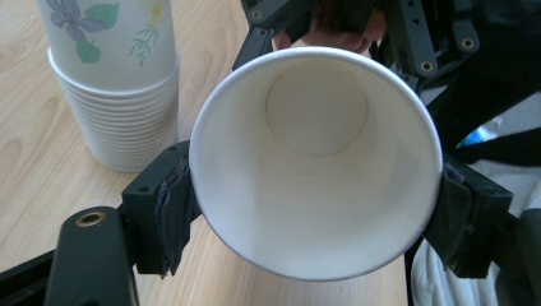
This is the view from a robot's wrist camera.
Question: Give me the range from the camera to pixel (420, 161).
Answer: 3.2 in

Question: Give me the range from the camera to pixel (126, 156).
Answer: 8.3 in

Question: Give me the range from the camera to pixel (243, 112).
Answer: 4.0 in

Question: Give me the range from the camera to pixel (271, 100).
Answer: 5.5 in

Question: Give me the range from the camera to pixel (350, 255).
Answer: 3.5 in

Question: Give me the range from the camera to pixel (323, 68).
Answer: 4.8 in

